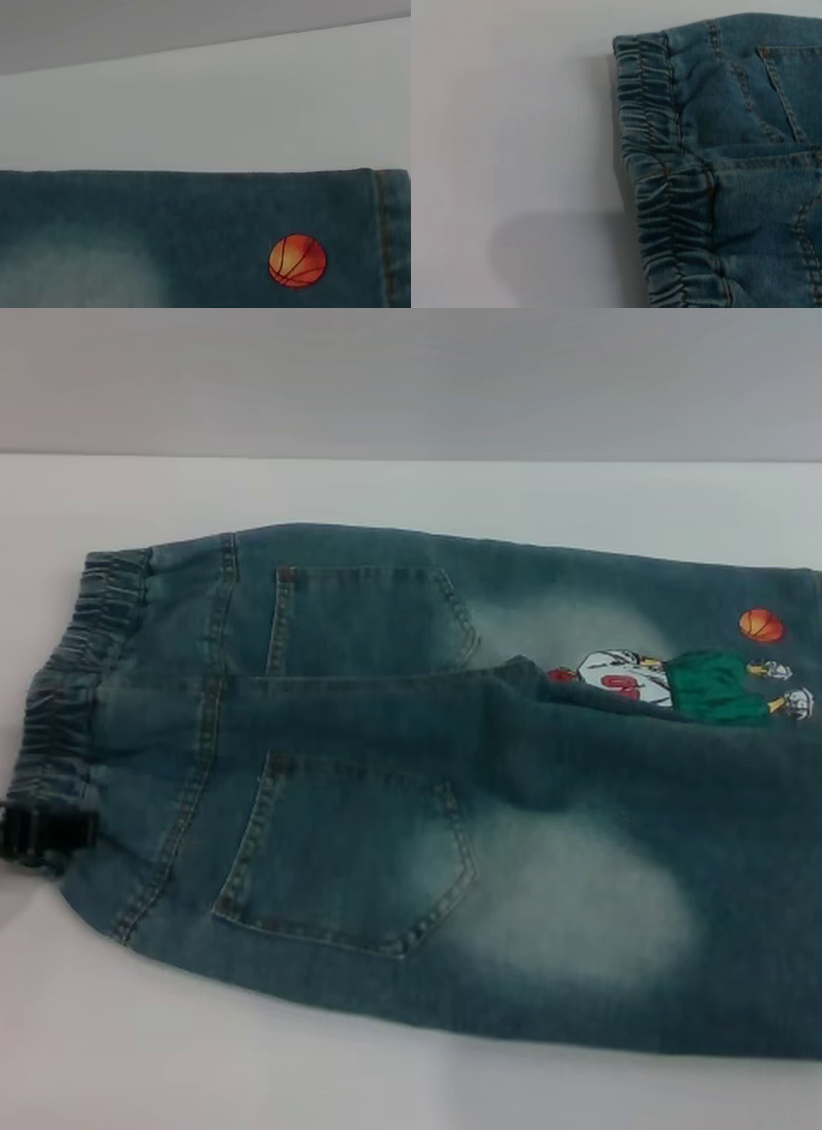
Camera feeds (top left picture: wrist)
Query: Tell me the distance from the viewpoint to the hem at [397, 264]. Measure in metres.
Result: 0.336 metres
Query: The spot at [32, 47] further away than the spot at [272, 235]? (yes/no)
Result: Yes
Query: What's the distance from my viewpoint to the spot at [107, 71]? Measure in metres.
Result: 0.479 metres
Query: In the actual world, the spot at [400, 231] is how far from the spot at [128, 22]? Measure in metres.
Result: 0.213 metres
Query: Which is closest to the camera between the spot at [385, 32] and the spot at [400, 231]?
Result: The spot at [400, 231]
Query: Distance of the spot at [103, 279] from the lens? Measure in metres.
Result: 0.374 metres
